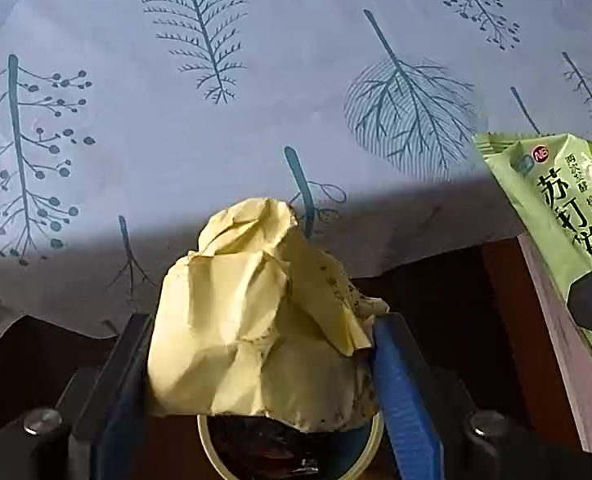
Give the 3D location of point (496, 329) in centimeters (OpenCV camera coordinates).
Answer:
(40.3, 18.4, 94.5)

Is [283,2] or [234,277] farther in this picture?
[283,2]

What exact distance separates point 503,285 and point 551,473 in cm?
80.8

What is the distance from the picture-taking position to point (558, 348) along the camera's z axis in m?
0.680

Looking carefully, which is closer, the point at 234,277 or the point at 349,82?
the point at 234,277

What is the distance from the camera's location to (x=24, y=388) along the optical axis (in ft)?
2.487

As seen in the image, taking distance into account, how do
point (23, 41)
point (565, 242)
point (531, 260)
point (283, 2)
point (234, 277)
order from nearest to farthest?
point (234, 277) → point (565, 242) → point (23, 41) → point (283, 2) → point (531, 260)

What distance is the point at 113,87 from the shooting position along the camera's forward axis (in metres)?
0.248

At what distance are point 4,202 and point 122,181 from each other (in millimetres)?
61

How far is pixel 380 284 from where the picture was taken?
0.956 metres

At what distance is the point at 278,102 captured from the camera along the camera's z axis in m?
0.264

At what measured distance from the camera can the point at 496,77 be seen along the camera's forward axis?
308 millimetres

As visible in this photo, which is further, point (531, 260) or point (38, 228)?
point (531, 260)

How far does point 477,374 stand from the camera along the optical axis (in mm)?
913

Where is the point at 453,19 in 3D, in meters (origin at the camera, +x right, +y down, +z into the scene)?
(0.114, -0.154, 0.321)

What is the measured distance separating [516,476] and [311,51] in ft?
0.860

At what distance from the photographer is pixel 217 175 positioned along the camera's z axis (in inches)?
9.54

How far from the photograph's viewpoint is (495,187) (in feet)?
0.950

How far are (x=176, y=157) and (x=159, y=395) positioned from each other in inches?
6.53

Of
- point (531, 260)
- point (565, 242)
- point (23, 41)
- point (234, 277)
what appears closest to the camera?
point (234, 277)

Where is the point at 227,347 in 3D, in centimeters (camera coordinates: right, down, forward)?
(-1.3, 2.0, 9.3)

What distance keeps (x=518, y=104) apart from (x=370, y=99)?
11.0cm

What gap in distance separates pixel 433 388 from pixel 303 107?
0.203 m
